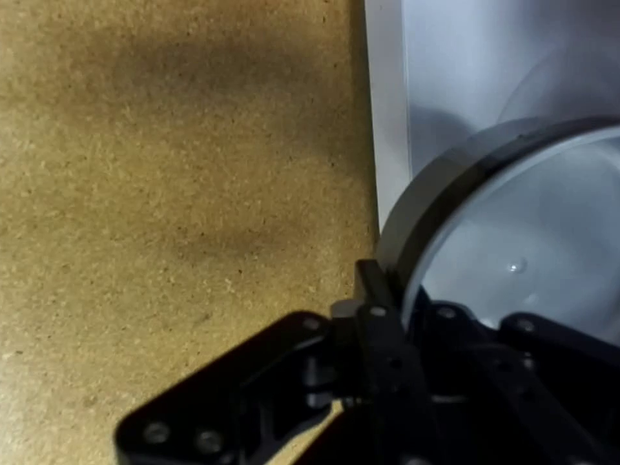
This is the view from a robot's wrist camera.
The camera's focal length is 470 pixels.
Prompt: Please report the distance between the lens and the cavity floor at (x=463, y=59).
Response: 10.5 inches

Prompt: Please compute the straight-line distance between the point at (x=9, y=187) and the cavity floor at (x=463, y=59).
Response: 9.4 inches

Prompt: Tell me the distance between the camera and the point at (x=148, y=196).
Response: 9.4 inches

Prompt: The point at (x=558, y=232) and the point at (x=90, y=420): which of them is farther from the lens?
Response: The point at (x=90, y=420)

Prompt: Distance of the point at (x=90, y=420) relative to the point at (x=558, y=232)?
Response: 9.5 inches

Prompt: Give me the range from the camera to the point at (x=22, y=190).
Response: 8.3 inches

